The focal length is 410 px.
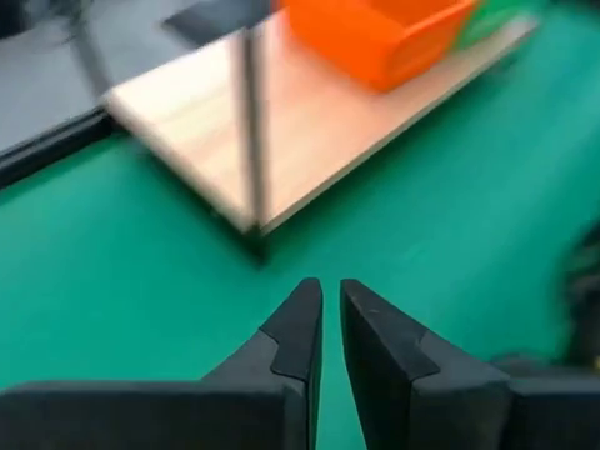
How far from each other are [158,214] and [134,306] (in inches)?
3.23

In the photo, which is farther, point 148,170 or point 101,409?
point 148,170

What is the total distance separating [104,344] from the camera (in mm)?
265

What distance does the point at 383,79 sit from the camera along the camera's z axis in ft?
1.091

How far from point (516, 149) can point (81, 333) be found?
1.350 ft

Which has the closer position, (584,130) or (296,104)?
(296,104)

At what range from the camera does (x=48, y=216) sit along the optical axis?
32.2 cm

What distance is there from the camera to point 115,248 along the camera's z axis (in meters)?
0.309

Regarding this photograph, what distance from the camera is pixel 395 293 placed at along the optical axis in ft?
0.982

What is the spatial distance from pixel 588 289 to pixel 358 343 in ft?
0.502

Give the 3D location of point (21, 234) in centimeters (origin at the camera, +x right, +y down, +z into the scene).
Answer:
(-21.9, 0.7, 31.1)

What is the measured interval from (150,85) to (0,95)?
1947 mm

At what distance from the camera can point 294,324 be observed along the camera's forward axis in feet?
0.252

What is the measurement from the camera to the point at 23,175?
0.343 meters

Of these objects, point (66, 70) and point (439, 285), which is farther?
point (66, 70)

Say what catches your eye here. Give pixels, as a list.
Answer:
- shelf (270,123)

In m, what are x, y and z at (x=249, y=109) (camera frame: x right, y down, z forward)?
(-0.023, -0.052, 0.183)

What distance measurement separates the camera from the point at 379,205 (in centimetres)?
34.8
